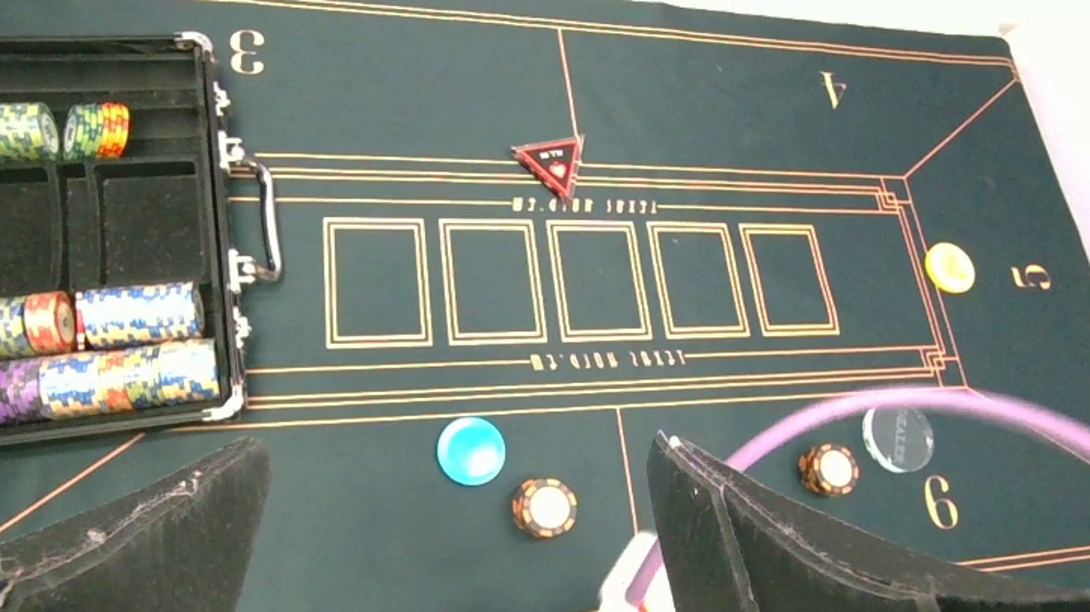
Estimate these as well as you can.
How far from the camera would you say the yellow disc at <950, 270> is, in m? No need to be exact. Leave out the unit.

0.63

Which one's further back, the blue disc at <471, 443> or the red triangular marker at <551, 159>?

red triangular marker

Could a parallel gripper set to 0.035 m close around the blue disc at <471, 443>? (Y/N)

N

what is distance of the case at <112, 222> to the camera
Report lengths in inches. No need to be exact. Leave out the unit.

19

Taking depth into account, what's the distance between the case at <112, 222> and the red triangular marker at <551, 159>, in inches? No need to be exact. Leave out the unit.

14

